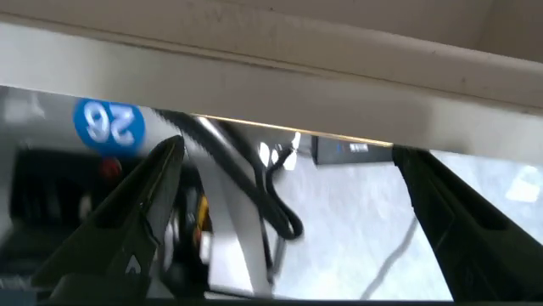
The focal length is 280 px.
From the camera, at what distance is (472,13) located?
0.238 m

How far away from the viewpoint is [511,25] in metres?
0.215

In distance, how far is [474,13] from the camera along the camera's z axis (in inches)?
9.40

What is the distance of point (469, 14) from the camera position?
0.780ft
